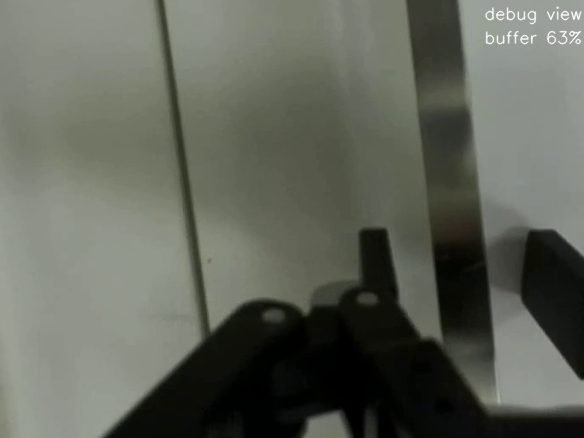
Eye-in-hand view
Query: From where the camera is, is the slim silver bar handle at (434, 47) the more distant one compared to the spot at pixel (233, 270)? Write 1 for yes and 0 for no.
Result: 0
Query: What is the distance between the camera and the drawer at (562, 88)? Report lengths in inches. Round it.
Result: about 6 in
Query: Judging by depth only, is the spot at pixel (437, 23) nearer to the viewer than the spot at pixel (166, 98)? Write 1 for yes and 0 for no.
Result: 1
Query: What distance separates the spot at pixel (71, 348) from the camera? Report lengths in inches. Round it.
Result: about 9 in
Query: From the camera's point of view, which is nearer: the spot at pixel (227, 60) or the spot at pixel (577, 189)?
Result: the spot at pixel (577, 189)
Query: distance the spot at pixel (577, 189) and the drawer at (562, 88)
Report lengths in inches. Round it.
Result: about 1 in
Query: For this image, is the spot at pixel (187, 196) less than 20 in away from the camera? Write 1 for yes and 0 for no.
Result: 1
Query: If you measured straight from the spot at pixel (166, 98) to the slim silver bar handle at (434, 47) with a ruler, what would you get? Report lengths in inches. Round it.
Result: about 4 in
